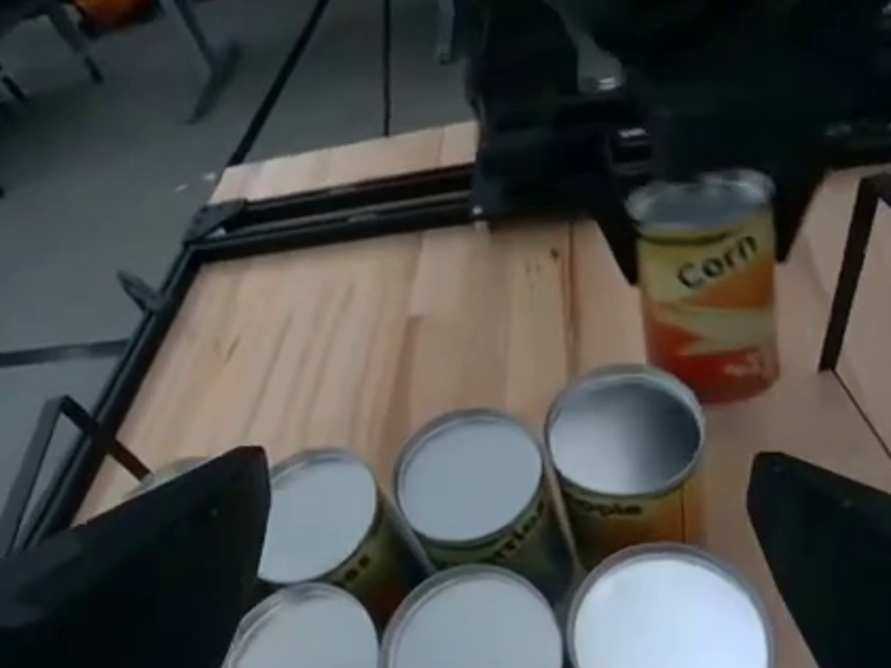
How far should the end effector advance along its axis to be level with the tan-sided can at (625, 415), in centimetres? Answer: 18.0
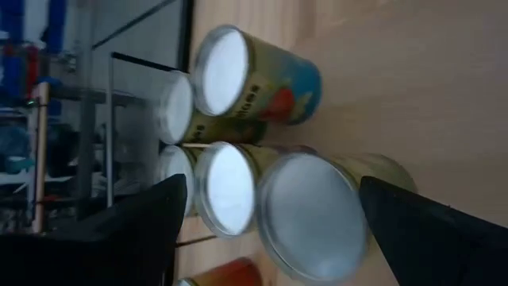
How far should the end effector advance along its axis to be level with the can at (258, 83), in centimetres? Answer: 9.3
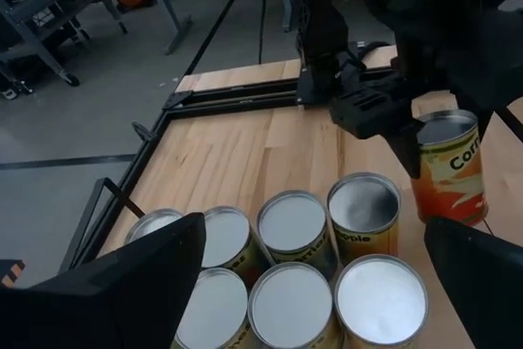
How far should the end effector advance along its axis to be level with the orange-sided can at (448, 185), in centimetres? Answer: 17.5
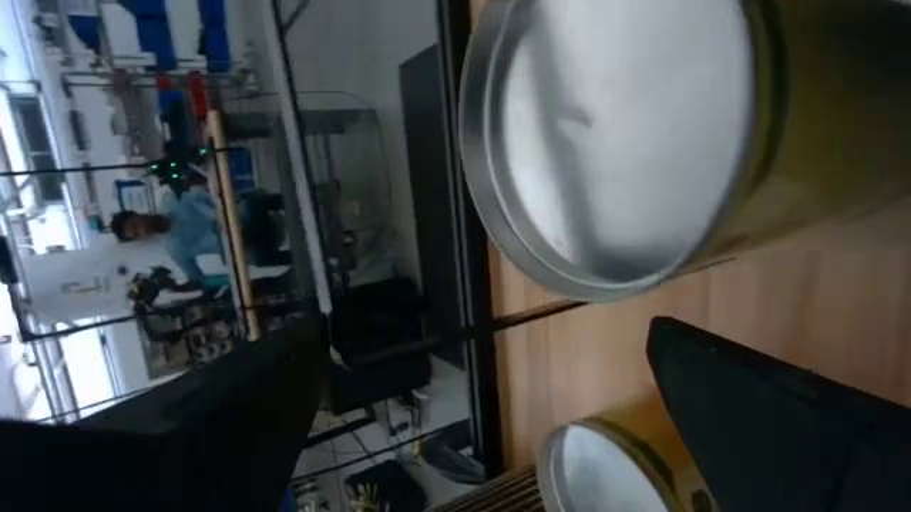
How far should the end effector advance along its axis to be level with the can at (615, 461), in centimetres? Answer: 2.7
